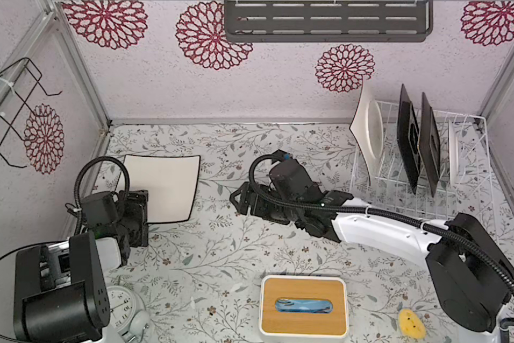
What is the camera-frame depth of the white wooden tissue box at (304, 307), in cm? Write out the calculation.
Edges: (258, 307), (349, 307)
Real size ≈ 18.6 cm
Apparent size = 349 - 258 = 91 px
Focal length ≈ 400 px
Depth = focal length * real size / apparent size = 400 * 18.6 / 91 = 81.8 cm
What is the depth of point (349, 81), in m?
1.18
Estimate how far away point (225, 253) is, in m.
0.96
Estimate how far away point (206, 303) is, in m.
0.88
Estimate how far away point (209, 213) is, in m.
1.03
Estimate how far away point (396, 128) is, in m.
0.92
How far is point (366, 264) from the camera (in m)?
0.95
